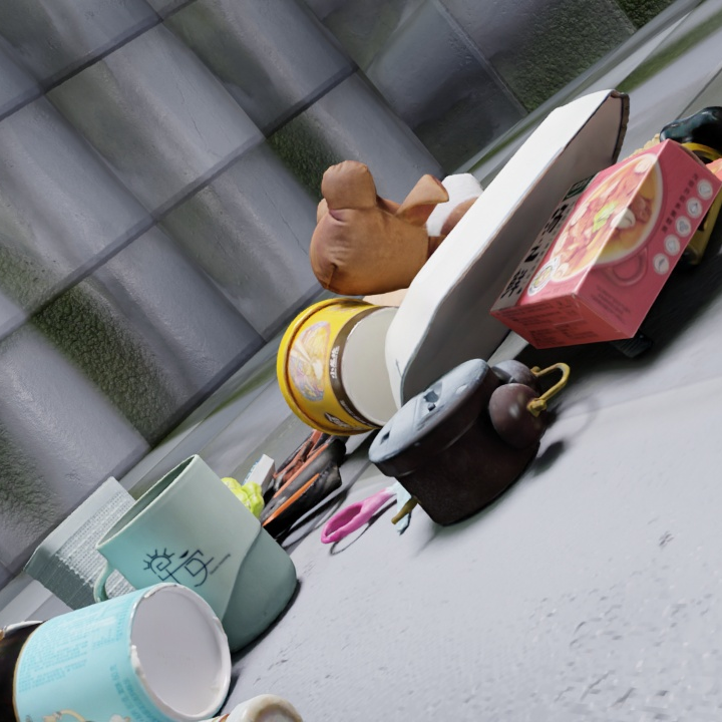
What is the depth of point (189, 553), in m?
0.544
